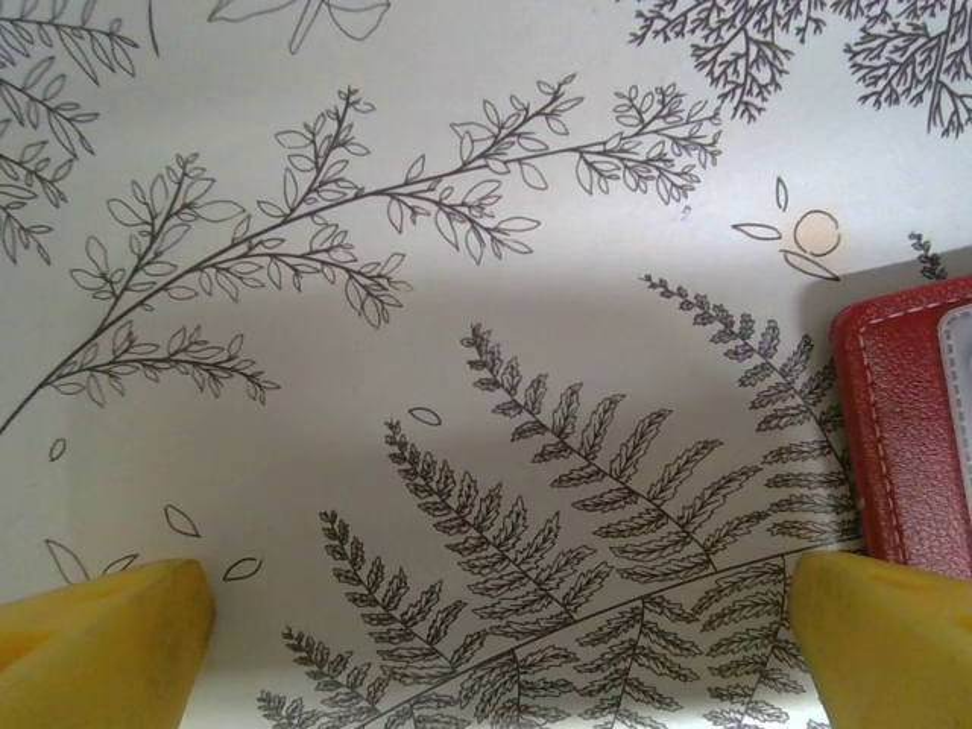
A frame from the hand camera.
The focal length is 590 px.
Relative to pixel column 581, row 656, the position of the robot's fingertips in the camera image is higher.
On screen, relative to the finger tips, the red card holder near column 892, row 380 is higher.
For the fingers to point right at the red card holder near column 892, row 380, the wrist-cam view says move up.
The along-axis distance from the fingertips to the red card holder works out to 11 mm.
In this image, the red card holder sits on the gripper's right.
